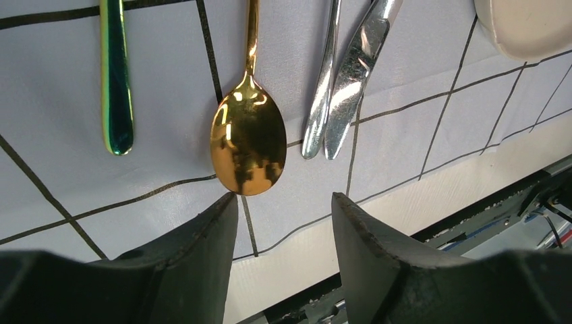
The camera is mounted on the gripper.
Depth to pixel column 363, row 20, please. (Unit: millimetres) Its depth is about 141 millimetres.
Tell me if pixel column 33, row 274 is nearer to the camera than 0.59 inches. No.
